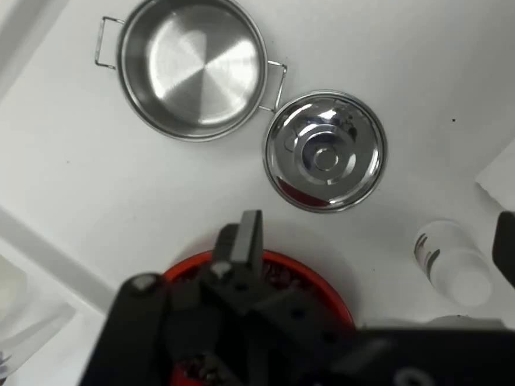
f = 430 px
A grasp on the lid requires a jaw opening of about 9.3 centimeters.
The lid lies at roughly 32.4 centimeters from the camera.
